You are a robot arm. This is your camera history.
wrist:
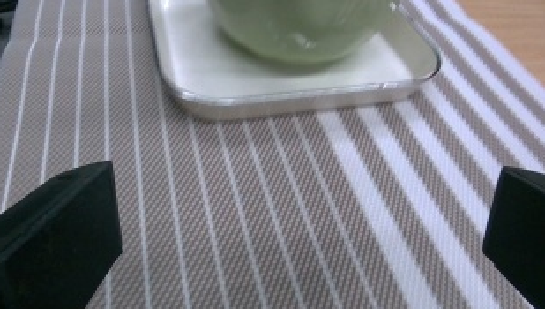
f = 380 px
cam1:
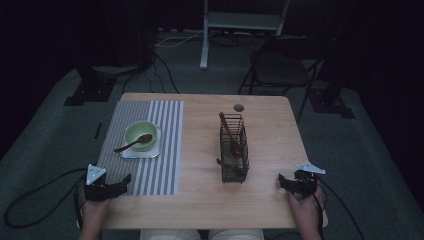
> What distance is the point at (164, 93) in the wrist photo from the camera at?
7.8 inches
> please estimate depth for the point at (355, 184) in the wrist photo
6.7 inches
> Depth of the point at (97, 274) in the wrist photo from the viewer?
3.2 inches
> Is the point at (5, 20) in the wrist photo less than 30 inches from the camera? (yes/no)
No
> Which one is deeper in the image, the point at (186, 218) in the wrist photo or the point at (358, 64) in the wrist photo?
The point at (358, 64) in the wrist photo
